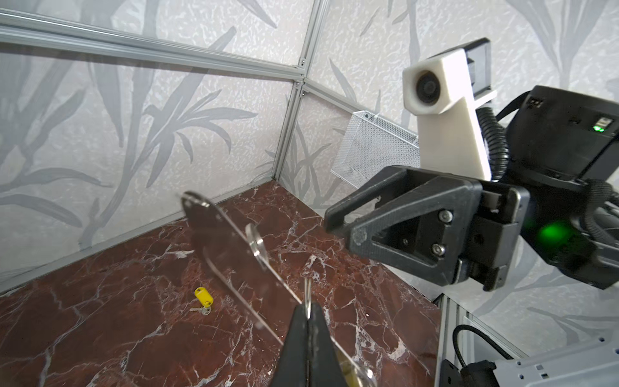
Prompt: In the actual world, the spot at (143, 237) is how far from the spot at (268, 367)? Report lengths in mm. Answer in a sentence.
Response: The distance separating the spot at (143, 237) and the spot at (268, 367) is roughly 400 mm.

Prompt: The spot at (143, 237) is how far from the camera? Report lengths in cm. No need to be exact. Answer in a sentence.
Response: The camera is separated from the spot at (143, 237) by 52 cm.

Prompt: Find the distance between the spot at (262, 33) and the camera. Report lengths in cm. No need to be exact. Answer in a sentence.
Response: In camera coordinates, the spot at (262, 33) has a depth of 56 cm.

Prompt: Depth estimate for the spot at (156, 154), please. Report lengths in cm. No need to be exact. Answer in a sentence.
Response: Seen from the camera, the spot at (156, 154) lies at a depth of 51 cm.

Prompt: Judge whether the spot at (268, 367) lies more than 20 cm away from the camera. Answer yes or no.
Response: Yes.

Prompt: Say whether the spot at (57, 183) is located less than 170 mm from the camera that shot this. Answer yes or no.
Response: No.

